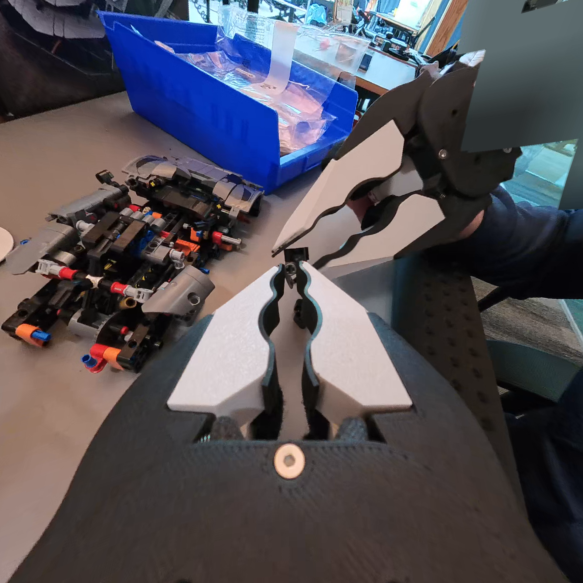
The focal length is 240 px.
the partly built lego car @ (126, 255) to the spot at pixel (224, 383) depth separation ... 9.1 cm.
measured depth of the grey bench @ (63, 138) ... 30.0 cm.
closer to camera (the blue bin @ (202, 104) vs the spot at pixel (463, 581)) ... The spot at pixel (463, 581).
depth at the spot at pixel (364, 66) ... 137.0 cm.
